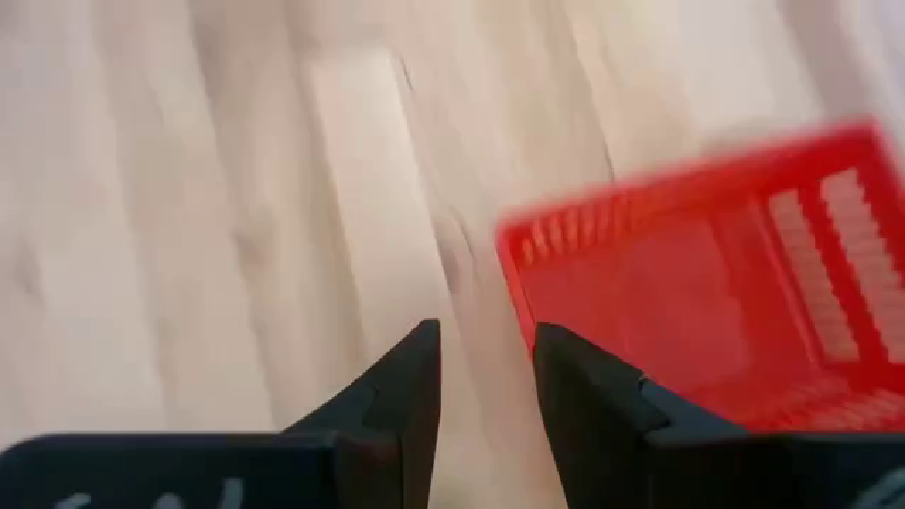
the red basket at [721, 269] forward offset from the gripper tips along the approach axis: 111 millimetres
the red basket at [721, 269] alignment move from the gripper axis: 123 millimetres right and 28 millimetres down
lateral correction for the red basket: right
